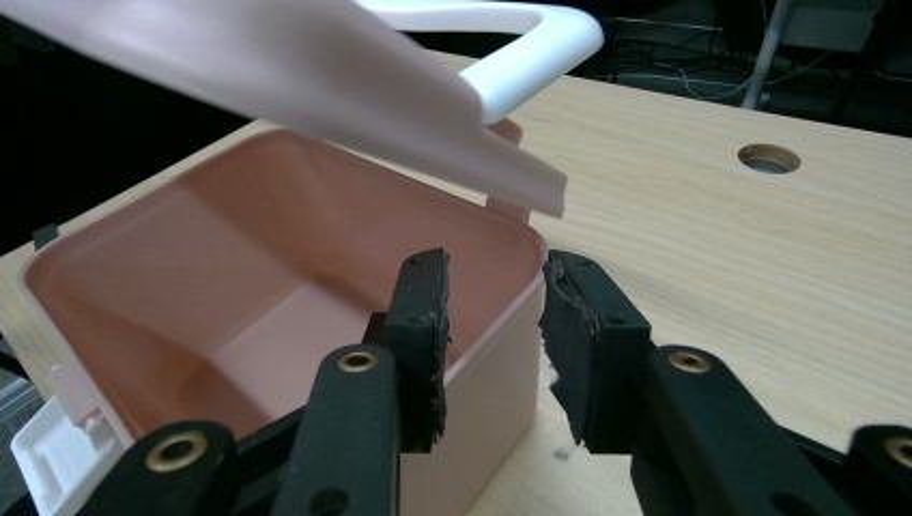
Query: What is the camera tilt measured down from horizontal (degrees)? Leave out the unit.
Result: 44
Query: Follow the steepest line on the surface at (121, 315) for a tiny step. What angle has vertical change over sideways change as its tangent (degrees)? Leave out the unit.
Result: 89
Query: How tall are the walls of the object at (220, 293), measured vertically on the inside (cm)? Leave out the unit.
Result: 12.4
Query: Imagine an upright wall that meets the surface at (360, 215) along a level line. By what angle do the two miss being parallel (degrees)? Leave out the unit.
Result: 1
